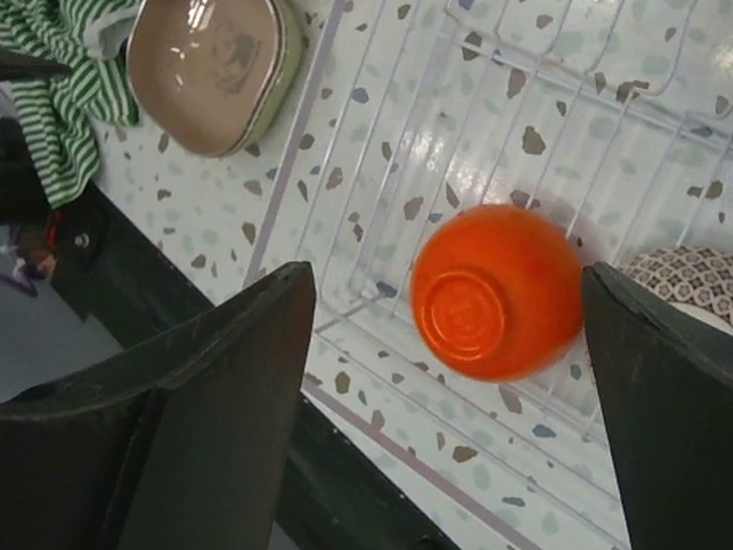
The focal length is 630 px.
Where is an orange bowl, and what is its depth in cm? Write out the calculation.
Pixel: (496, 275)
Endpoints: (496, 204), (496, 380)
Size in the image = 380 - 204 = 176 px
Actual size ≈ 10.2 cm
Distance = focal length · actual size / size in the image = 630 · 10.2 / 176 = 36.5 cm
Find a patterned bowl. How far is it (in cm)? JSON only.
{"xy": [698, 279], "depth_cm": 31.2}
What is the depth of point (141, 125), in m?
0.58
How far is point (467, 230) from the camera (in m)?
0.36
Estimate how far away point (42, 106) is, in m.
0.61
